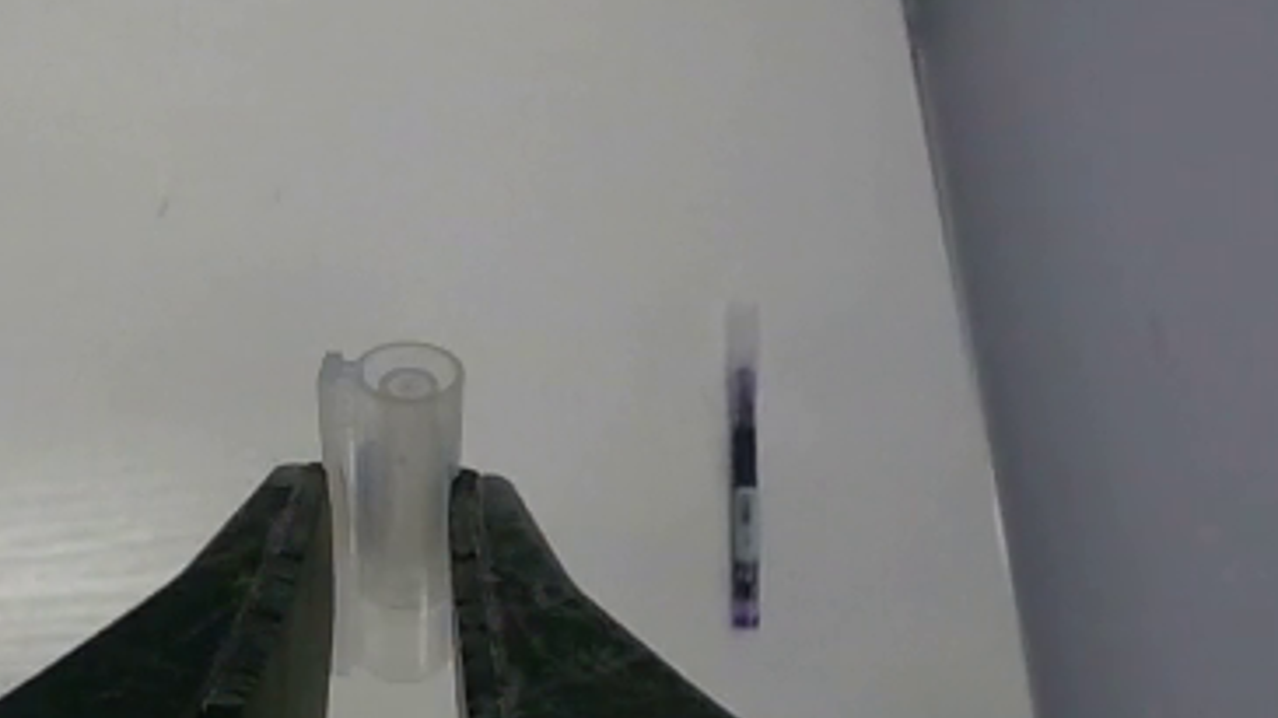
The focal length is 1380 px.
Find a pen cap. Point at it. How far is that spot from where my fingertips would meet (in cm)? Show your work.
Where the fingertips would meet: at (390, 498), depth ≈ 14.9 cm
Pen cap: at (390, 408), depth ≈ 14.7 cm
Ahead = object depth - fingertip depth = 14.7 - 14.9 = -0.2 cm
Right of the fingertips ≈ 0.0 cm
Down from the fingertips ≈ -1.0 cm
Straight-line distance = √(ahead² + right² + down²) = √((-0.2)² + 0.0² + (-1.0)²) = 1.0 cm
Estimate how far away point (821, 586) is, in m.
0.603
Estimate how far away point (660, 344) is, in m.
0.574
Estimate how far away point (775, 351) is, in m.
0.621
